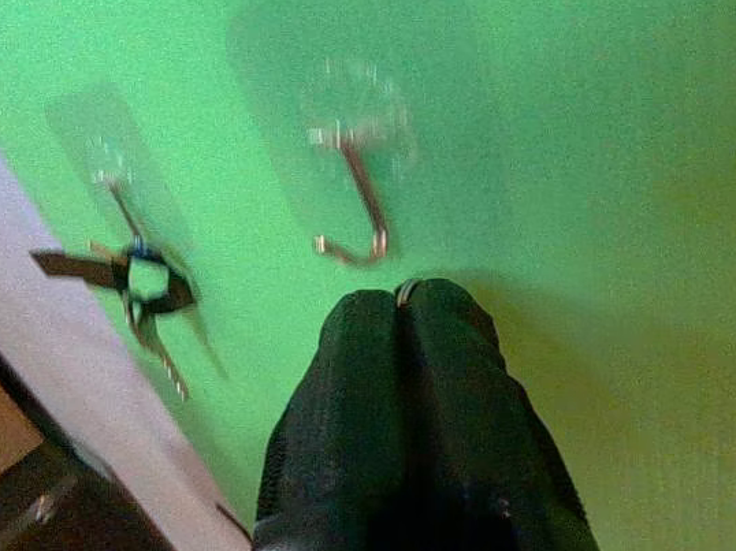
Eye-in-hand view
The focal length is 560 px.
* **camera range to the spot at pixel column 312, row 252:** 122 millimeters
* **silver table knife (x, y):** no silver table knife visible
* **pixel of the copper-coloured hook:** column 367, row 190
